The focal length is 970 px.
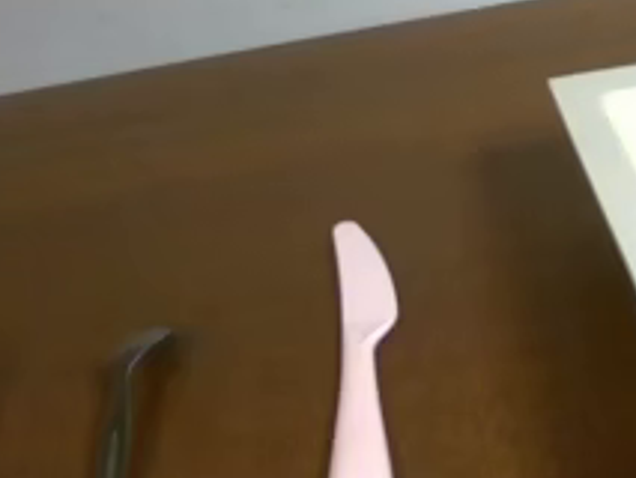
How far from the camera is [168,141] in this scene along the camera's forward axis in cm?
53.5

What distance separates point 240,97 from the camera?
1.848 ft

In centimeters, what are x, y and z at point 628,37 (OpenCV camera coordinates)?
(17.3, -11.2, 53.1)

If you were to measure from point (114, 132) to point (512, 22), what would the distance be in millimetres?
241

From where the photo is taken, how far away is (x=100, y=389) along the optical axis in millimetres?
379

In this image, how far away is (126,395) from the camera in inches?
14.54

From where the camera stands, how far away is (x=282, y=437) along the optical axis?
337 millimetres

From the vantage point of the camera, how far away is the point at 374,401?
1.112 ft

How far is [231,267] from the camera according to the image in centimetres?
42.7

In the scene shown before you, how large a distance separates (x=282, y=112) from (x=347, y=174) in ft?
0.279

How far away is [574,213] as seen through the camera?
1.339 feet

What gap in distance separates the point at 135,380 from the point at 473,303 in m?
0.133

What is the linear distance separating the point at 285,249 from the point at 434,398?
0.392ft

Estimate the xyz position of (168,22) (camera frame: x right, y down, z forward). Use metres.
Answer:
(-0.091, -0.133, 0.610)

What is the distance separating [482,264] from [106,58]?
1.079ft

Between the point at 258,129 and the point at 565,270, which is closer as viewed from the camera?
the point at 565,270

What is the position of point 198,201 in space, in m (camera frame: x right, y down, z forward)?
(-0.057, -0.018, 0.478)

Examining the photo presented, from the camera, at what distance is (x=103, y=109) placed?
58.9 cm

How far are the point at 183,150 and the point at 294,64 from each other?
10.3cm
